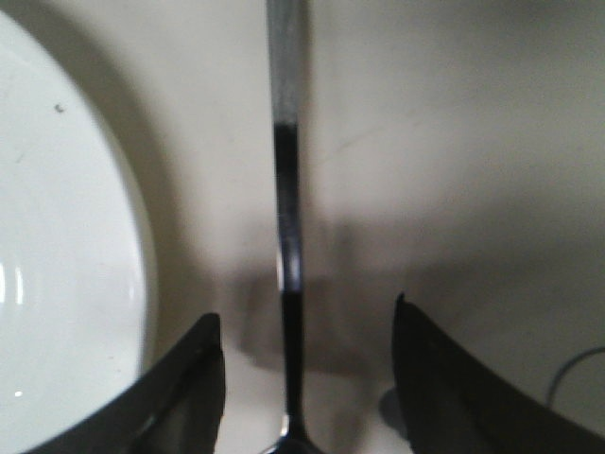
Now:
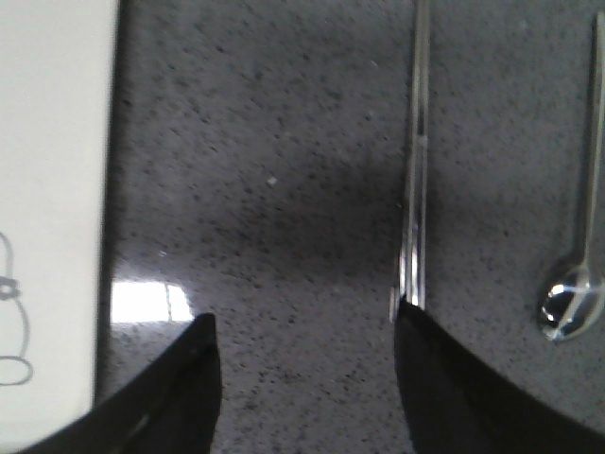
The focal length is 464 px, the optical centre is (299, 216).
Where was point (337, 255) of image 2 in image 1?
out of view
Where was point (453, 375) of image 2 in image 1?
on the gripper
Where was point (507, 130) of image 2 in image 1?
out of view
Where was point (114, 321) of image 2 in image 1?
out of view
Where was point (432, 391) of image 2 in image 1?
on the gripper
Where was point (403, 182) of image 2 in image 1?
out of view
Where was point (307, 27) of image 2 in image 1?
out of view
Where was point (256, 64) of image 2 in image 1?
out of view
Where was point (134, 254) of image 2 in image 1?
out of view
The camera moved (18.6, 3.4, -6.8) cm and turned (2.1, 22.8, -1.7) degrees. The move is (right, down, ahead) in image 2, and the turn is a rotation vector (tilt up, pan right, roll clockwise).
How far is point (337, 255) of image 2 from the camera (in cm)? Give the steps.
Same point in image 1: out of view, so can't triangulate
Depth by eye ≈ 23.5 cm
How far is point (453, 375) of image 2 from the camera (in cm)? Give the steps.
Same point in image 1: it moves with the camera, so can't triangulate
Depth by eye ≈ 8.1 cm
